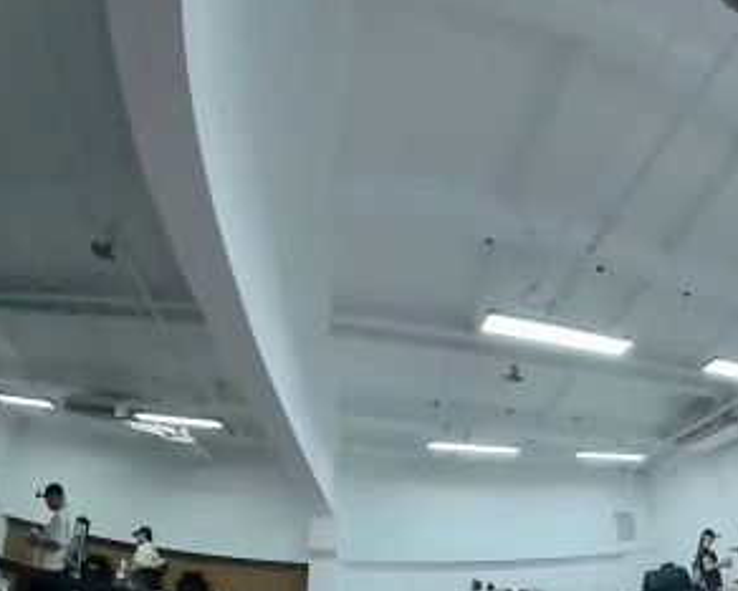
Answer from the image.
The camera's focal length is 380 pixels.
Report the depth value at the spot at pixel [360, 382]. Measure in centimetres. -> 429.7 cm
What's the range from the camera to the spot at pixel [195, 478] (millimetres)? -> 5059 mm
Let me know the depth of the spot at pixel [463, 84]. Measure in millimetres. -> 2178 mm
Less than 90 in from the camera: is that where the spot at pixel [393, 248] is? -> no
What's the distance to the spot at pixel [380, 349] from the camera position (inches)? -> 151.1 in
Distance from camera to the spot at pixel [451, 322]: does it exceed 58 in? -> yes
